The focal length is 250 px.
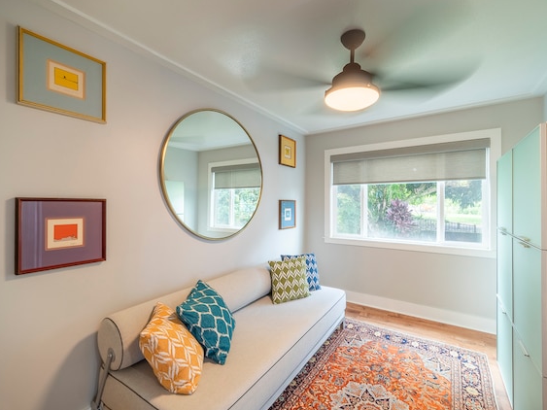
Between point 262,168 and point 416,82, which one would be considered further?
point 262,168

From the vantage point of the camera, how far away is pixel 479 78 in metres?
2.12

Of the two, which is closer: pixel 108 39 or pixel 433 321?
pixel 108 39

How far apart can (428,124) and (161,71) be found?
298cm

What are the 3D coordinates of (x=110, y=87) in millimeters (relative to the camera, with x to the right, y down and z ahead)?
(-1100, -794, 1738)

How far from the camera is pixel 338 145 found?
369 centimetres

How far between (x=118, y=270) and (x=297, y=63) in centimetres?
204

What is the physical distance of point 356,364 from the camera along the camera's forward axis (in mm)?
2178

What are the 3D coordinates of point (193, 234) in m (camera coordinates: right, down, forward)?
(-0.71, 0.27, 2.28)

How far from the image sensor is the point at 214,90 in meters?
2.46

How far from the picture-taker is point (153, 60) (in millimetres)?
1976

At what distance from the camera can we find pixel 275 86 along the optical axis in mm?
2391

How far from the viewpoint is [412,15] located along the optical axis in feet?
4.71

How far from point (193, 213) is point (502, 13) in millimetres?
2557

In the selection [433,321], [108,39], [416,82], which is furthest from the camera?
[433,321]

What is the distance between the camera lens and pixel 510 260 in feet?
5.60

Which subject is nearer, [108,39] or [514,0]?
[514,0]

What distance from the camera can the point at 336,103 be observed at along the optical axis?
1924mm

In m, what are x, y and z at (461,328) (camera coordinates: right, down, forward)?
(2.17, 1.43, 2.77)

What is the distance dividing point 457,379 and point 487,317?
1.13 m

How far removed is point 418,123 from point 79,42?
3.37 meters

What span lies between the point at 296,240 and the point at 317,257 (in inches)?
17.6

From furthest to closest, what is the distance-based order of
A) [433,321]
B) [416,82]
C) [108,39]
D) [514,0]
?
[433,321]
[416,82]
[108,39]
[514,0]
